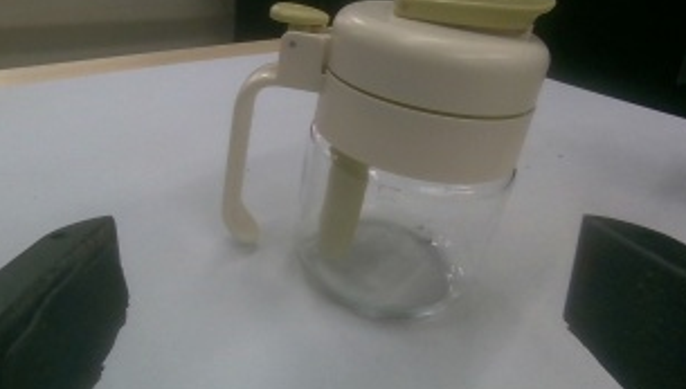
| nearer the camera, the point at (331, 52) or the point at (39, 28) | The point at (331, 52). |
| nearer the camera, the point at (372, 315) or the point at (64, 183) | The point at (372, 315). |
| nearer the camera, the point at (21, 324) or the point at (163, 354) | The point at (21, 324). |
| camera depth of the point at (266, 156) | 30cm. |
| Euclidean distance the point at (372, 315) to the point at (331, 52) | 10cm. |
| distance from the point at (64, 183) to the point at (21, 324) | 21cm. |
| d(the point at (266, 156), the point at (163, 354)) | 16cm. |
